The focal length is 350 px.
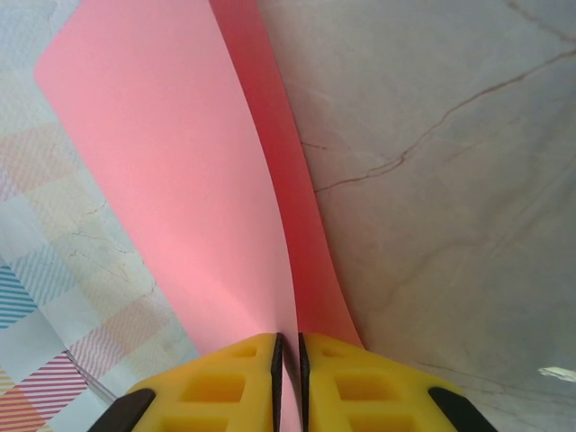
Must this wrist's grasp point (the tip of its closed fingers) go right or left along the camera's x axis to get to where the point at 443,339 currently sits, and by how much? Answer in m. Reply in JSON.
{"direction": "right", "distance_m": 0.033}

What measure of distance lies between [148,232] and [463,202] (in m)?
0.106

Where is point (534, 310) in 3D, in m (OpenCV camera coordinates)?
(0.043, 0.016, 0.061)

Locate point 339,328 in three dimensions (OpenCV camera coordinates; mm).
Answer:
(14, 28, 88)

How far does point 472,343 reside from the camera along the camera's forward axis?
7.2 cm

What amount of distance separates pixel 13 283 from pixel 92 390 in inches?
8.65

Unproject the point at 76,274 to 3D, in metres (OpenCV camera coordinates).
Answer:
(-0.155, 0.042, 0.261)

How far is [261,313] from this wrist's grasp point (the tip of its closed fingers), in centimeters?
1.3

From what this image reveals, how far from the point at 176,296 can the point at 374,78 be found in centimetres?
11.8

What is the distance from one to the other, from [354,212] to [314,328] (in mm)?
30

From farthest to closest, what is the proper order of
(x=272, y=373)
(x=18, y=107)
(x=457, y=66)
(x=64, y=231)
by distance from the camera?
(x=64, y=231), (x=18, y=107), (x=272, y=373), (x=457, y=66)

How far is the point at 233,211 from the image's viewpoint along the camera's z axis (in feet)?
0.280

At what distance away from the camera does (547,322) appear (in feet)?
0.198

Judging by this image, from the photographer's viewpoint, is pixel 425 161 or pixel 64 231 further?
pixel 64 231

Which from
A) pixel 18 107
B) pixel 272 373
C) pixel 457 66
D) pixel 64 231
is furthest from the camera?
pixel 64 231

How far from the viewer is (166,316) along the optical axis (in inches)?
7.15

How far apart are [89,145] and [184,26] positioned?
0.079 metres

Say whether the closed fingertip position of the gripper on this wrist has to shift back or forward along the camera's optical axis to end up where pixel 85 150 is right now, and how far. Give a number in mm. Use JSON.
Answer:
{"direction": "forward", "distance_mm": 40}

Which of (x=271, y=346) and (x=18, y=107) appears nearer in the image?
(x=271, y=346)

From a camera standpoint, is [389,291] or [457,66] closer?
[457,66]

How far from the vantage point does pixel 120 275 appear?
19.6 cm

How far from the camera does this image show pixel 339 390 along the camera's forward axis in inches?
2.66

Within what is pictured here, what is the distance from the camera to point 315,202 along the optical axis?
79mm

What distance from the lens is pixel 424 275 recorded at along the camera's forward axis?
0.071 meters

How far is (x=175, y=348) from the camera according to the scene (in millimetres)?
197

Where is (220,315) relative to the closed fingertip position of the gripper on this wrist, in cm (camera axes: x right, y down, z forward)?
(-2.3, -0.1, 2.9)

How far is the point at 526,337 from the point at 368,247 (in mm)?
33
